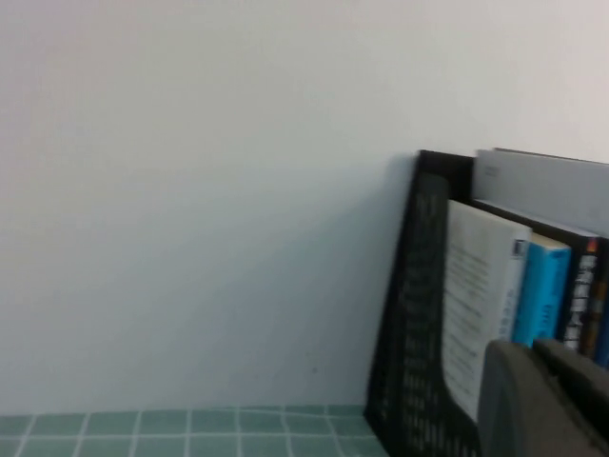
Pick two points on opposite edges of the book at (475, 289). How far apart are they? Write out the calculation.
Real span ~ 14.8 cm
Endpoints: (455, 401), (490, 214)
Span in pixels = sqrt((490 - 455)**2 + (401 - 214)**2) = 190 px
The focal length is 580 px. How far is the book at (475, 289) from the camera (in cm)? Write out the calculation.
Distance = focal length * real span / span in pixels = 580 * 14.8 / 190 = 45.2 cm
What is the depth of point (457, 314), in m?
0.46
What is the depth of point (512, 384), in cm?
9.5
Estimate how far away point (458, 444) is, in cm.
44.4
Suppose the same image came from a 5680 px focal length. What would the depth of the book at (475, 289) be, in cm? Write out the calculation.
Distance = focal length * real span / span in pixels = 5680 * 14.8 / 190 = 442.4 cm
